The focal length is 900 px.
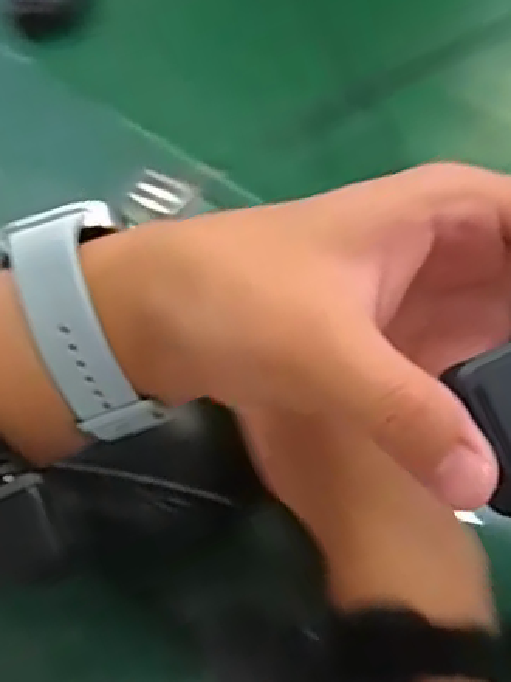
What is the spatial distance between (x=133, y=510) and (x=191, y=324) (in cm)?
15.6

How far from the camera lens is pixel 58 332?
10.88 inches

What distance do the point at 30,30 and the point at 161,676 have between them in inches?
14.76

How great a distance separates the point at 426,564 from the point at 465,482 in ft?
0.38

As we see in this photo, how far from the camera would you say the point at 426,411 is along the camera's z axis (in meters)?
0.21

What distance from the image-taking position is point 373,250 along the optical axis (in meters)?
0.24

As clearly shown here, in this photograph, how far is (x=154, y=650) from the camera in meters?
0.43

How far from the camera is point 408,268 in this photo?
23.8 centimetres

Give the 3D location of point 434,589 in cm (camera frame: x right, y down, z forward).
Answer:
(6.2, 8.6, 30.1)

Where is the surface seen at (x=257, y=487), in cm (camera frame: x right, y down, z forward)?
(0.1, 6.0, 36.7)

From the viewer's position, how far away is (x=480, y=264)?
0.808 feet

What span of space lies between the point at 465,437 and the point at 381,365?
0.03 m

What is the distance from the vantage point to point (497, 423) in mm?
205

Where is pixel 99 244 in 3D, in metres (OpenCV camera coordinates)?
(-0.046, -0.028, 0.281)

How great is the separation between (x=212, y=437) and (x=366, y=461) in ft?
0.25

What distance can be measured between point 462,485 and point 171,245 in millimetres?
110

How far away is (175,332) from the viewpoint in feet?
0.84

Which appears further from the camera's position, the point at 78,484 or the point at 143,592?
the point at 143,592

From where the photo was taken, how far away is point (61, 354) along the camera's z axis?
0.914 ft
